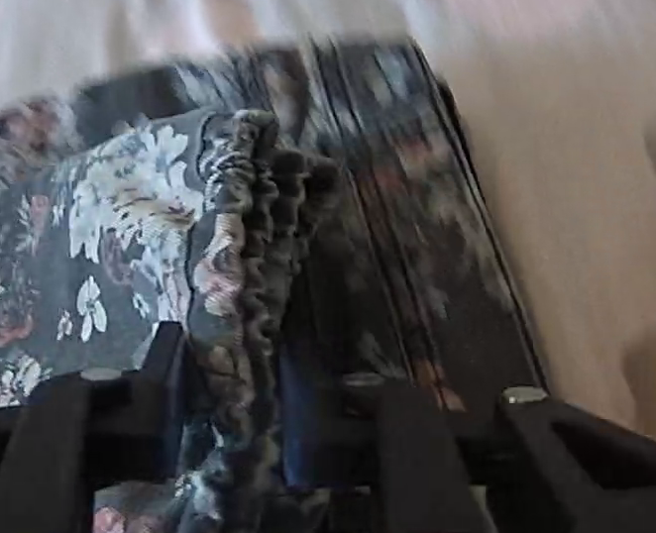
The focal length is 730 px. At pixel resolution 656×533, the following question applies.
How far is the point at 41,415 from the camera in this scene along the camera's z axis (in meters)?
0.080

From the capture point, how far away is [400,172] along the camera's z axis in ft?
0.744

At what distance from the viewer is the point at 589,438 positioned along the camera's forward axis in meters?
0.082

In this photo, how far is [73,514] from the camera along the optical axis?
0.208ft

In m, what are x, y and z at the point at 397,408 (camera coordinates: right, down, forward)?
(0.009, 0.017, 0.089)

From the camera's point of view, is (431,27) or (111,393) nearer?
(111,393)

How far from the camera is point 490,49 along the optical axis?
0.886ft

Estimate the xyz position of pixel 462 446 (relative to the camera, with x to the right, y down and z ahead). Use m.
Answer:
(0.016, 0.022, 0.086)

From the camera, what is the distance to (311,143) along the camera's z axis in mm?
234

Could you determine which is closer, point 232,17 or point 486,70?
point 486,70

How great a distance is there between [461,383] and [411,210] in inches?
2.19

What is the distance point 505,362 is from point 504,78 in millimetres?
116

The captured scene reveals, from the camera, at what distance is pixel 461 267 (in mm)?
214

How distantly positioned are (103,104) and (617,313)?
0.634ft

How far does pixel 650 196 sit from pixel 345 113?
10.6 cm

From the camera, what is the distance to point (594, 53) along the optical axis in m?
0.259

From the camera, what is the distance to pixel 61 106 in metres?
0.266

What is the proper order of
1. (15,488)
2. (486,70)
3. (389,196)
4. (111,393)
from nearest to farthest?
(15,488), (111,393), (389,196), (486,70)

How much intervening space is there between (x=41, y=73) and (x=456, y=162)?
0.212 m

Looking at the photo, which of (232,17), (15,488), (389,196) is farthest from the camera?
(232,17)

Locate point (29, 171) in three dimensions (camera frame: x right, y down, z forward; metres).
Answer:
(-0.113, -0.034, 0.263)

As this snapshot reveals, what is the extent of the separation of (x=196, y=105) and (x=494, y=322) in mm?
126

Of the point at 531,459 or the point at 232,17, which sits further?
the point at 232,17
